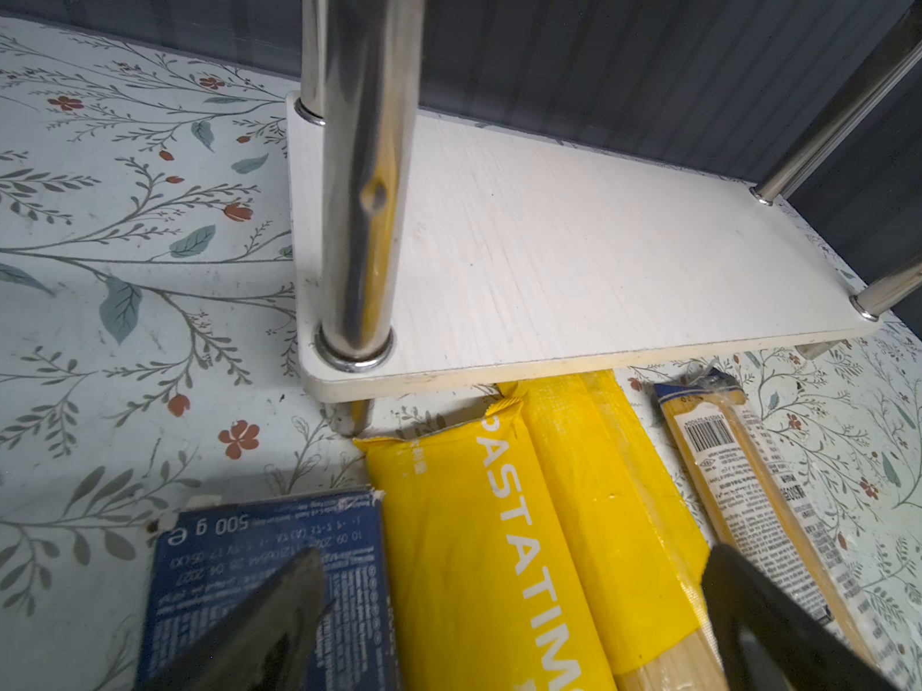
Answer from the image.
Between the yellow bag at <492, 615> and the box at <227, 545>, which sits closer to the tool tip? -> yellow bag
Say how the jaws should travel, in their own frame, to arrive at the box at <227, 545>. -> left by 9.7 cm, then down by 2.8 cm, then forward by 2.6 cm
